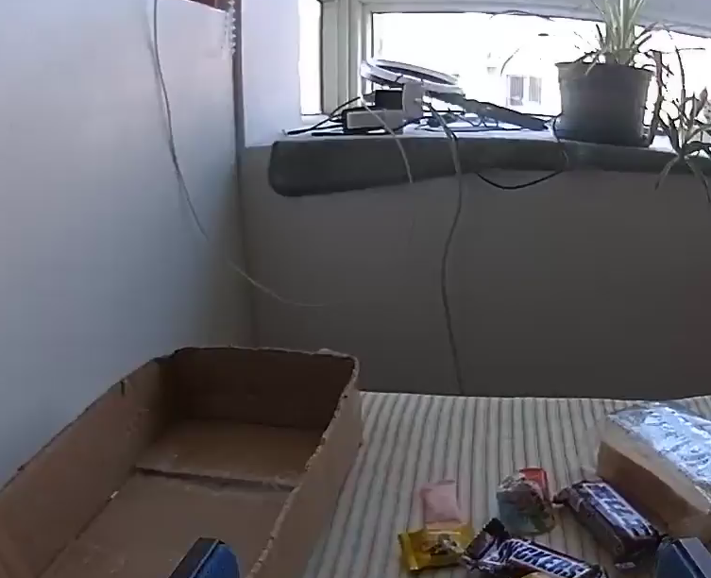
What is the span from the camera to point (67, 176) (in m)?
0.449

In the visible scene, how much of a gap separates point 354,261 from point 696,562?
2.428ft

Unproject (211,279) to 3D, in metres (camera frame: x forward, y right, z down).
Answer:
(0.737, -0.187, -0.016)

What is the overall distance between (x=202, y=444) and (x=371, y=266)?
0.442 meters

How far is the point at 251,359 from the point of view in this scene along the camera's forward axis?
0.432 meters

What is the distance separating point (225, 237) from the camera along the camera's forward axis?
78.0 cm

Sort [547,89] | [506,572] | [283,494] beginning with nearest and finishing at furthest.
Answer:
[506,572]
[283,494]
[547,89]

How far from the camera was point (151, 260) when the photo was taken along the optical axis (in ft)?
1.957

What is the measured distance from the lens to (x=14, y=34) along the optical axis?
14.10 inches

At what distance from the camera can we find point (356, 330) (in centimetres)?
83.9

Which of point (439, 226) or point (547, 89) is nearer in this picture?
point (439, 226)

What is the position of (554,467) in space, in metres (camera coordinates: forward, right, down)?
(0.365, 0.135, 0.121)

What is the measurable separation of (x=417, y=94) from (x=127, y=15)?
423 mm

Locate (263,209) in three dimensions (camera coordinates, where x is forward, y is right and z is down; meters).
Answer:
(0.822, -0.132, -0.115)

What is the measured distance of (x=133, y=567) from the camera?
29.1 centimetres

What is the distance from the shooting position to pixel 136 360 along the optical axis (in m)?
0.565

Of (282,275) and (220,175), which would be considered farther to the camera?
(282,275)

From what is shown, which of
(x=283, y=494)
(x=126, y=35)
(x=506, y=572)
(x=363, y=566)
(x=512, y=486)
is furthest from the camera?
(x=126, y=35)

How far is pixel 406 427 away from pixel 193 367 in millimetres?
175

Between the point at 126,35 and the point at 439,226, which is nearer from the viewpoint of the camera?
the point at 126,35

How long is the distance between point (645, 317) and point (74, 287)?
2.335ft

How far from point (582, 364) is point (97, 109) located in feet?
2.279

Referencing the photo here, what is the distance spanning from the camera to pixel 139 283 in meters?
0.573
